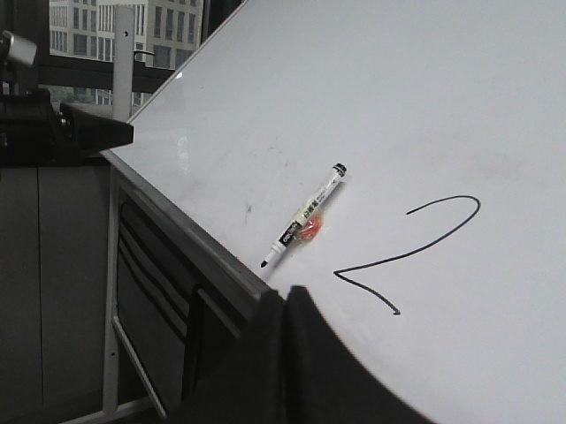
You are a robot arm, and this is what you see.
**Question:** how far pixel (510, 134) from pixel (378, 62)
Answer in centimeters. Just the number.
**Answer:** 23.2

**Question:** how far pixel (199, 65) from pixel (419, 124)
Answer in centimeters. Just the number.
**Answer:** 58.4

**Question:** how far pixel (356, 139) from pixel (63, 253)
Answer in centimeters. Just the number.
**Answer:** 87.0

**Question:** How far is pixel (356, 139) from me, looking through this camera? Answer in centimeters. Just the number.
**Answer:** 50.9

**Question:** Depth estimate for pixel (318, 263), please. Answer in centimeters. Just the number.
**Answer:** 42.8

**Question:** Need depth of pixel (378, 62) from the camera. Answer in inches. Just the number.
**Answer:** 22.6

